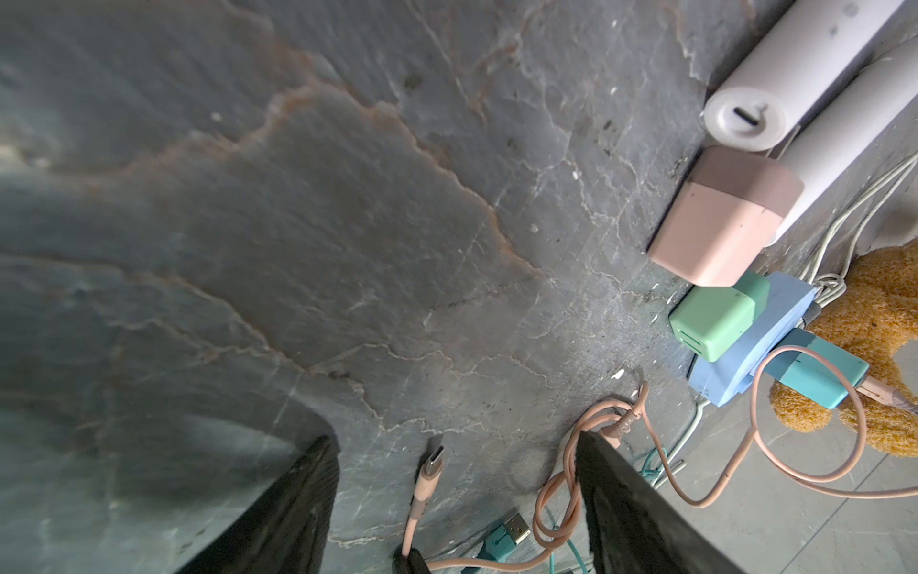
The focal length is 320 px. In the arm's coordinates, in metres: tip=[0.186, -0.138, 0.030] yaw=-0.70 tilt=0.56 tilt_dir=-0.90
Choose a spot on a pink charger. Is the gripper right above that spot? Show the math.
Pink charger: pixel (737, 196)
Spot straight below the gripper: (426, 401)
Gap right in the picture ~ 0.113 m
Gap up in the picture ~ 0.053 m
Picture right, in the arm's axes = (cos(yaw), sin(yaw)) = (cos(-0.70), sin(-0.70)) = (0.765, -0.644)
Picture up, in the arm's axes = (-sin(yaw), cos(yaw)) = (0.644, 0.765)
Move = gap right * picture right + gap up * picture up = 0.113 * (0.765, -0.644) + 0.053 * (0.644, 0.765) = (0.121, -0.032) m
New position = tip + move = (0.186, -0.138) + (0.121, -0.032) = (0.307, -0.170) m
Length of the move = sqrt(0.121**2 + (-0.032)**2) = 0.125 m
Lined up (within 0.02 m)? 0.125 >= 0.02, so no
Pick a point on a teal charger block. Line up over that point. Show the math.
Teal charger block: pixel (715, 314)
Spot straight below the gripper: (426, 401)
Gap right in the picture ~ 0.166 m
Gap up in the picture ~ -0.021 m, ignoring height (the point only appears above the landing spot because of the viewpoint)
Picture right, in the arm's axes = (cos(yaw), sin(yaw)) = (cos(-0.70), sin(-0.70)) = (0.765, -0.644)
Picture up, in the arm's axes = (-sin(yaw), cos(yaw)) = (0.644, 0.765)
Move = gap right * picture right + gap up * picture up = 0.166 * (0.765, -0.644) + (-0.021) * (0.644, 0.765) = (0.113, -0.123) m
New position = tip + move = (0.186, -0.138) + (0.113, -0.123) = (0.299, -0.261) m
Length of the move = sqrt(0.113**2 + (-0.123)**2) = 0.167 m
Lined up before moving (within 0.02 m)? 0.167 >= 0.02, so no
